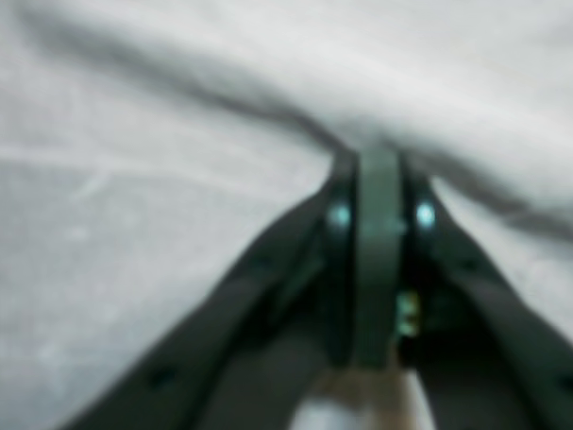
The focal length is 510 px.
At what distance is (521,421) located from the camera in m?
0.060

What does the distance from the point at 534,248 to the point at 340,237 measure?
0.233ft

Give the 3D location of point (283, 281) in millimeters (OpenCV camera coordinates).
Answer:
(0, 11, 85)

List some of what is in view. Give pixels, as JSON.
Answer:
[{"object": "shirt", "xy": [131, 62]}]

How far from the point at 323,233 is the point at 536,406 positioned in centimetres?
4.9

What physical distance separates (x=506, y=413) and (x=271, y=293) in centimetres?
3.9

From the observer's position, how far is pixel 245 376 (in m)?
0.075

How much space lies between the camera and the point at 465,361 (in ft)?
0.253

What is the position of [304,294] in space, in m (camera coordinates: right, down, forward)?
(0.003, 0.014, 0.089)

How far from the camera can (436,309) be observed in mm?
87

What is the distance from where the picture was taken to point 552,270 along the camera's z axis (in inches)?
5.29

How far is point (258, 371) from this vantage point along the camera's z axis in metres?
0.080

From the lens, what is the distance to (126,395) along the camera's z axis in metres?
0.065

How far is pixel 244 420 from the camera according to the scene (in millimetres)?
76

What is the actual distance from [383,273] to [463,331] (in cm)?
2.1
